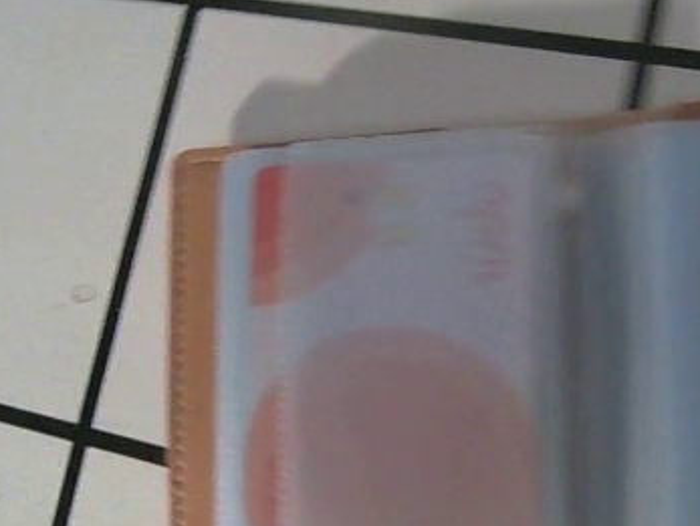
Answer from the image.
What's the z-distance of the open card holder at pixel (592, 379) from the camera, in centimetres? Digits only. 14.1
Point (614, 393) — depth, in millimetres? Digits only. 139
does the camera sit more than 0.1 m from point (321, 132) yes
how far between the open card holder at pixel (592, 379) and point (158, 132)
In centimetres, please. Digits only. 10.9
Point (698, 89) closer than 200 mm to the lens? yes
